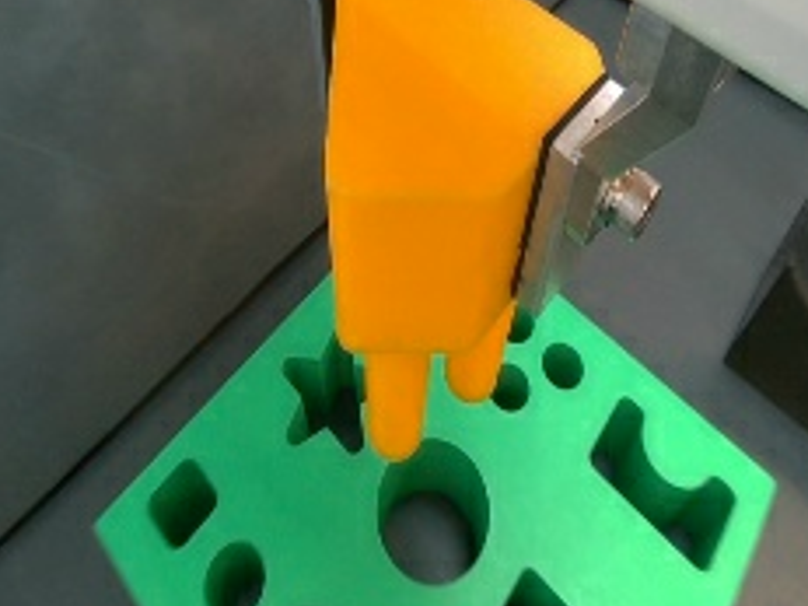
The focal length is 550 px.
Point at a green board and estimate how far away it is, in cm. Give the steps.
Location: (613, 530)
Edge pixels: (113, 504), (767, 504)
Span in the image = 767 − 113 = 654 px
True span ≈ 30.5 cm
Depth = focal length × true span ÷ span in the image = 550 × 30.5 ÷ 654 = 25.6 cm
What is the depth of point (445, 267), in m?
0.112
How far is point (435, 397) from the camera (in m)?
0.279
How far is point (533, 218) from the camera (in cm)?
11.4
